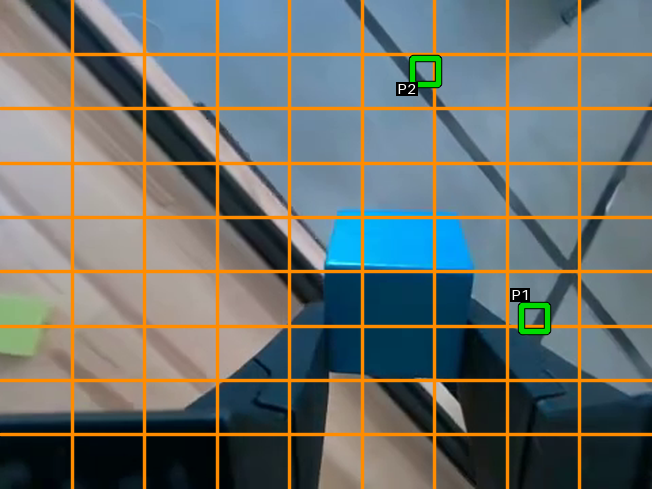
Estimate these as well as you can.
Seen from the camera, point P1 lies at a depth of 1743mm.
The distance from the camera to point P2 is 1850mm.
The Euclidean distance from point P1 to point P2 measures 1118mm.
